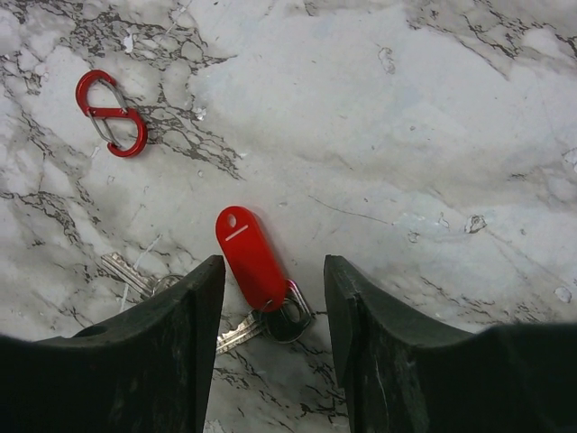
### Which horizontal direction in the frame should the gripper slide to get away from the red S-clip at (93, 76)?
Right.

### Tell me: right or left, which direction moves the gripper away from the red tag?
Right.

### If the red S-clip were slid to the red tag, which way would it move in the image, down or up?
Down.

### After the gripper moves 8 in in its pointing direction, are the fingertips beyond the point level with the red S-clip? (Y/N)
Y.

